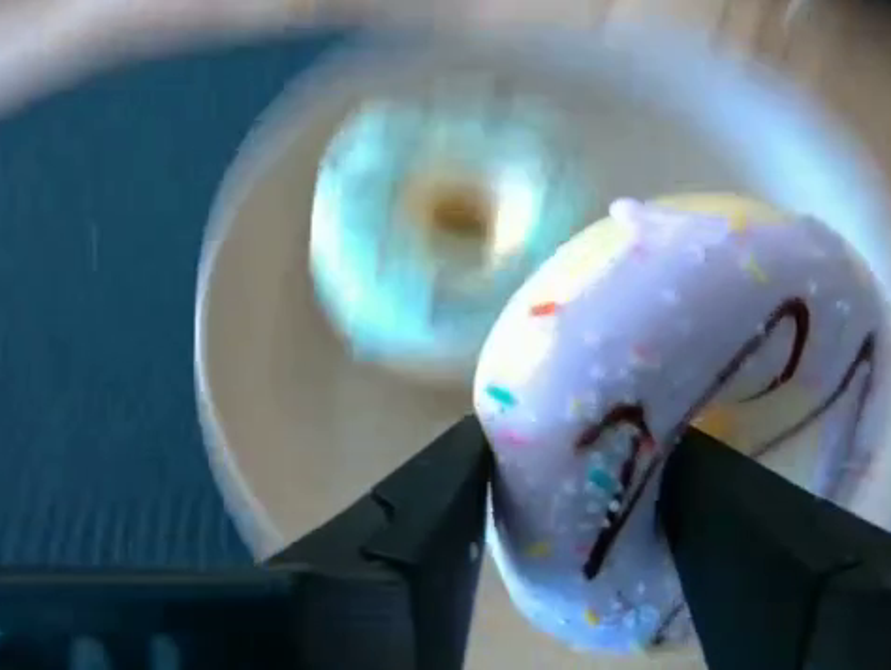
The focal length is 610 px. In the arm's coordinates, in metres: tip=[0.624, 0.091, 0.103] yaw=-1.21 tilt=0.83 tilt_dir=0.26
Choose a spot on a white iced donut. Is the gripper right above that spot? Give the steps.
White iced donut: pixel (675, 377)
Spot straight below the gripper: (585, 450)
Gap right in the picture ≈ 0.007 m
Gap up in the picture ≈ 0.002 m
Picture right, in the arm's axes = (cos(yaw), sin(yaw)) = (cos(-1.21), sin(-1.21)) = (0.353, -0.936)
Picture up, in the arm's axes = (-sin(yaw), cos(yaw)) = (0.936, 0.353)
Move = gap right × picture right + gap up × picture up = 0.007 × (0.353, -0.936) + 0.002 × (0.936, 0.353) = (0.004, -0.006) m
Target = tip + move = (0.624, 0.091) + (0.004, -0.006) = (0.628, 0.085) m
Length of the move = √(0.004² + (-0.006)²) = 0.007 m
Lined up (within 0.02 m)? 0.007 < 0.02, so yes
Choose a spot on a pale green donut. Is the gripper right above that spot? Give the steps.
Pale green donut: pixel (416, 236)
Spot straight below the gripper: (585, 450)
Gap right in the picture ≈ -0.036 m
Gap up in the picture ≈ 0.065 m
Picture right, in the arm's axes = (cos(yaw), sin(yaw)) = (cos(-1.21), sin(-1.21)) = (0.353, -0.936)
Picture up, in the arm's axes = (-sin(yaw), cos(yaw)) = (0.936, 0.353)
Move = gap right × picture right + gap up × picture up = -0.036 × (0.353, -0.936) + 0.065 × (0.936, 0.353) = (0.048, 0.057) m
Target = tip + move = (0.624, 0.091) + (0.048, 0.057) = (0.672, 0.148) m
Length of the move = √(0.048² + 0.057²) = 0.075 m
Lined up (within 0.02 m)? 0.075 ≥ 0.02, so no
